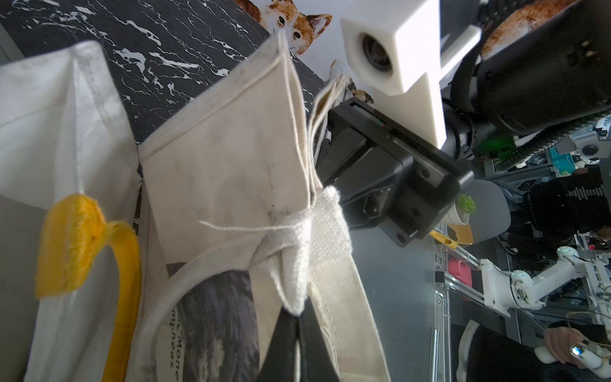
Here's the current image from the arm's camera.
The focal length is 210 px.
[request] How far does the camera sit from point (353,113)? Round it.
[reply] It's roughly 6 in from the lens.
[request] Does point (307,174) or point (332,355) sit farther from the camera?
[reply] Point (332,355).
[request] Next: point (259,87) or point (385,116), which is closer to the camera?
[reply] Point (259,87) is closer to the camera.
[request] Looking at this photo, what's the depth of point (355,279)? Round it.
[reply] Roughly 4 in.
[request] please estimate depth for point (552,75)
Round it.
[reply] Maybe 5 in.
